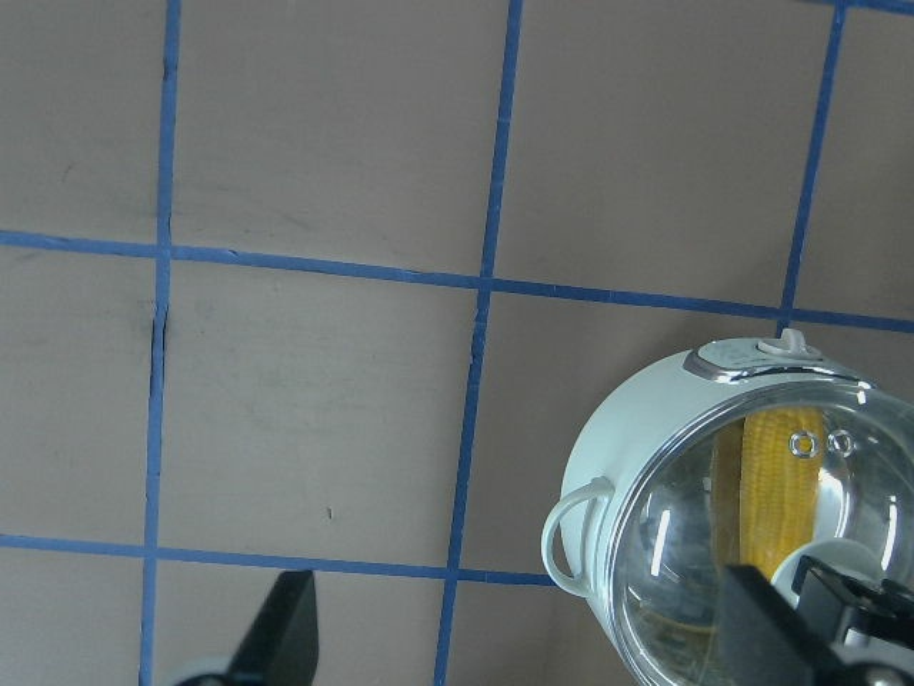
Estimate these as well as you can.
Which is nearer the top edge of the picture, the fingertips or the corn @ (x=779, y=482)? The corn @ (x=779, y=482)
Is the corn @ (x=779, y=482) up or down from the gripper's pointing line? Down
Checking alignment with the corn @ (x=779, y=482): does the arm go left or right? Right
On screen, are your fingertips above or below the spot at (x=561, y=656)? Above
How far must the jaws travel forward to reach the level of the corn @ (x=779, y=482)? Approx. 28.1 centimetres
